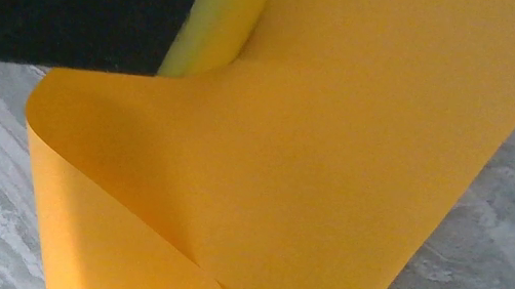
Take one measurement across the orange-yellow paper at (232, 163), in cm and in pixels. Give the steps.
Physical size ~ 11.4 cm
Edge pixels: (35, 184), (507, 135)
Size in pixels = sqrt((507 - 35)**2 + (184 - 135)**2) = 475 px
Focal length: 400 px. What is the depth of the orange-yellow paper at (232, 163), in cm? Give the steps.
Depth = focal length * physical size / size in pixels = 400 * 11.4 / 475 = 9.6 cm
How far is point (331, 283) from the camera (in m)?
0.087
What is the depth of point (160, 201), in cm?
10.1
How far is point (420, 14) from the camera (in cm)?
8.2
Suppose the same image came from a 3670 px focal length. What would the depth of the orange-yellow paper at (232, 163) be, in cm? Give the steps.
Depth = focal length * physical size / size in pixels = 3670 * 11.4 / 475 = 88.1 cm
